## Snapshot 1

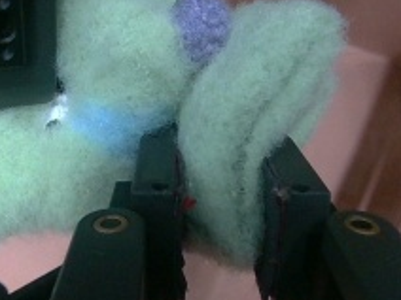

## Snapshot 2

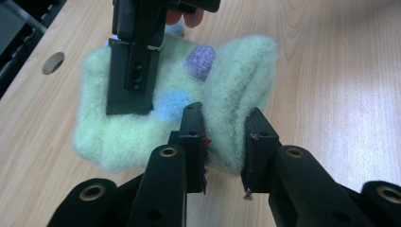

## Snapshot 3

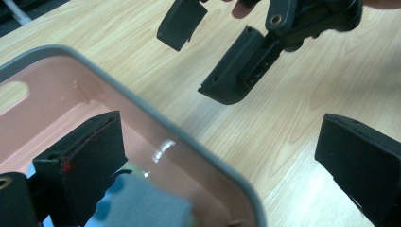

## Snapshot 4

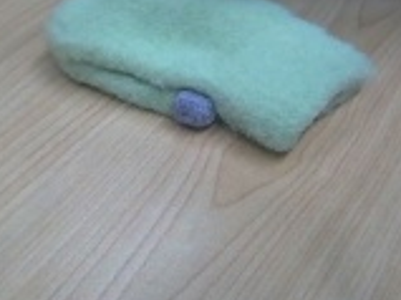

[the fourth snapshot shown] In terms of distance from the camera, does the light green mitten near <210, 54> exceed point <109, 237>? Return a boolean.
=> true
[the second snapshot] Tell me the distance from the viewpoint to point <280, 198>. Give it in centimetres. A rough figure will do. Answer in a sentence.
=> In camera coordinates, point <280, 198> has a depth of 7 centimetres.
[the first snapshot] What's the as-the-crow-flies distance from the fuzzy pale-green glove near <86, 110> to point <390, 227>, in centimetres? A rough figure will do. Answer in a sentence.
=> A straight line from the fuzzy pale-green glove near <86, 110> to point <390, 227> would be 6 centimetres long.
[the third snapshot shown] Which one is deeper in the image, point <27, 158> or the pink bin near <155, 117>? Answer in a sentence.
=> Between the pink bin near <155, 117> and point <27, 158>, the greater distance from the camera belongs to point <27, 158>.
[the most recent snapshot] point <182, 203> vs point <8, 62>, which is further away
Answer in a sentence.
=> Between point <182, 203> and point <8, 62>, the greater distance from the camera belongs to point <8, 62>.
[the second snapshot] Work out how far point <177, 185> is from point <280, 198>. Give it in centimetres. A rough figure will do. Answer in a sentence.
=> The Euclidean distance from point <177, 185> to point <280, 198> measures 4 centimetres.
